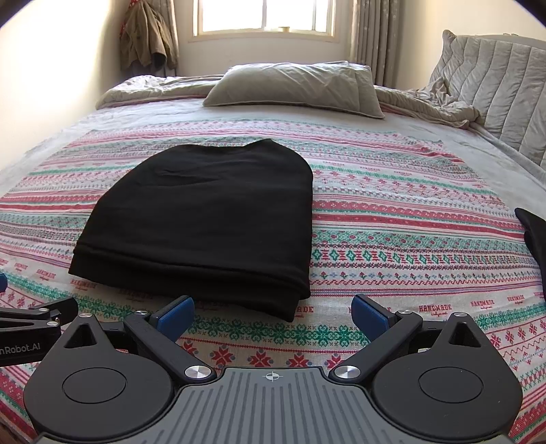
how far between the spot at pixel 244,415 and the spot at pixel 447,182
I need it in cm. Around 53.9 cm
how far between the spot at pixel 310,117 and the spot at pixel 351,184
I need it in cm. Around 43.8 cm
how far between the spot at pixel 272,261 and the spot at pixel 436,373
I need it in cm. Around 15.6 cm
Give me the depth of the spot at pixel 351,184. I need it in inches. Around 14.4 in
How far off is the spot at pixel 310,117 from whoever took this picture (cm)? Around 70.1 cm
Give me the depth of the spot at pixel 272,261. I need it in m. Around 0.197 m
